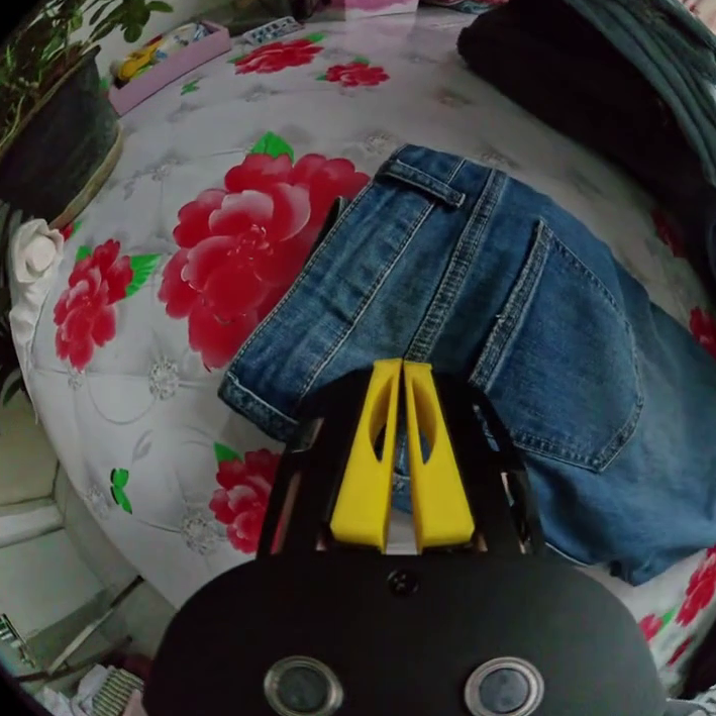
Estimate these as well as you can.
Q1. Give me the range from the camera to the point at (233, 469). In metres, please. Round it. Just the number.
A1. 0.19

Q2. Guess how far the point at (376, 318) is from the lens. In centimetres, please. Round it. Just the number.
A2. 16

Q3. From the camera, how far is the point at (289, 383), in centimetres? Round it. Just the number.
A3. 15

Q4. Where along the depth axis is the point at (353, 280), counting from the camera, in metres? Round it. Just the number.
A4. 0.16

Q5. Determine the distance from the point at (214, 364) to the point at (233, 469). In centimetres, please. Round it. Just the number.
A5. 8

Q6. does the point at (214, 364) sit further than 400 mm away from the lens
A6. No.

